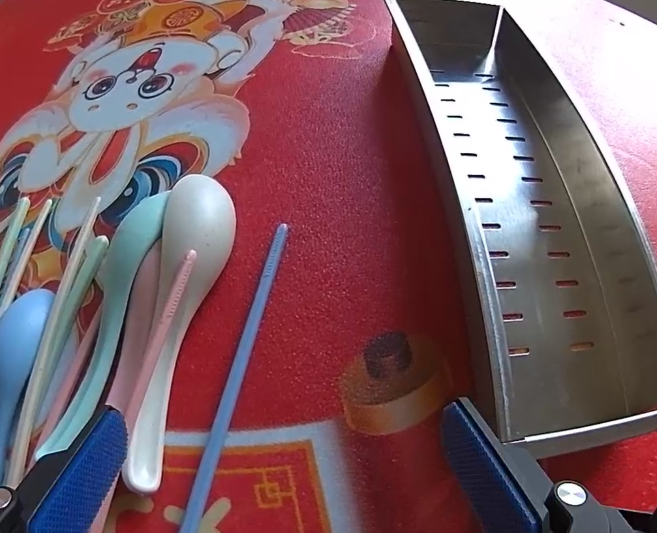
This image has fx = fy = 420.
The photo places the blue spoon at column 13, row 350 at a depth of 15.6 cm.
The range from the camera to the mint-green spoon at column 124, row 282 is 16.9 cm.
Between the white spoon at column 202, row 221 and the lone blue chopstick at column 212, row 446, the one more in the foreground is the lone blue chopstick.
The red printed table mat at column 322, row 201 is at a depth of 21.0 cm.
